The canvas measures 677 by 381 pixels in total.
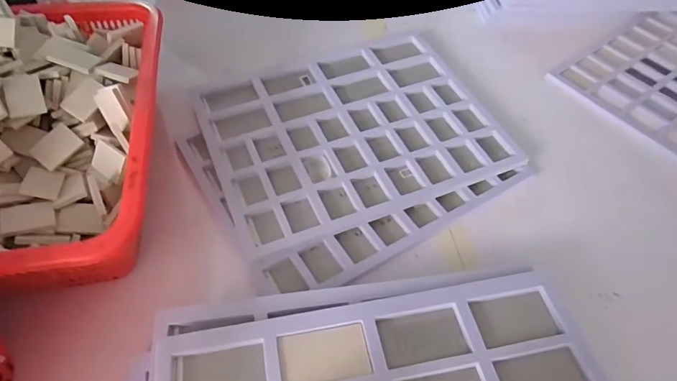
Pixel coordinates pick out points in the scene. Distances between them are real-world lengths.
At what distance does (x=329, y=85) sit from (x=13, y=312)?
52.3cm

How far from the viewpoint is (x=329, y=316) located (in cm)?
48.5

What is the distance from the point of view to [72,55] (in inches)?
23.48

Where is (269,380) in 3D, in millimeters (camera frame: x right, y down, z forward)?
(-66, 182, 434)

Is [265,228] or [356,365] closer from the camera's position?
[356,365]

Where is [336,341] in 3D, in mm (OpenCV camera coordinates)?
(-2, 155, 464)

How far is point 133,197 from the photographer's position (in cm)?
46.8

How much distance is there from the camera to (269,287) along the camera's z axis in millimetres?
563

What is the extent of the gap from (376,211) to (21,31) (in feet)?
1.717

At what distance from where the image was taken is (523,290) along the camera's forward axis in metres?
0.506

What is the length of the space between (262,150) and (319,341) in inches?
12.24

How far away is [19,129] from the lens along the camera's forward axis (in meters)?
0.563

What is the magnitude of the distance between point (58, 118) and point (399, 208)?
0.458 m

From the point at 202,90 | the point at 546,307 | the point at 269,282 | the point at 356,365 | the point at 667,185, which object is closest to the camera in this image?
the point at 356,365

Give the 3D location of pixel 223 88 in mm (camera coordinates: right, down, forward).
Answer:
(-191, -170, 750)

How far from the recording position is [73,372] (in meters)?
0.524

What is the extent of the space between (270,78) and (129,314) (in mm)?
419

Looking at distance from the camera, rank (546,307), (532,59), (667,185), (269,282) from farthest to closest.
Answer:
(532,59) > (667,185) > (269,282) > (546,307)

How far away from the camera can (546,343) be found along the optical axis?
0.476 meters

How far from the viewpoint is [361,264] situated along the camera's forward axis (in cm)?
56.9

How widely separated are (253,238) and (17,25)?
414mm

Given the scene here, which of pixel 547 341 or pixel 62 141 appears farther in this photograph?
pixel 62 141

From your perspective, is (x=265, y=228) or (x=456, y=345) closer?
(x=456, y=345)
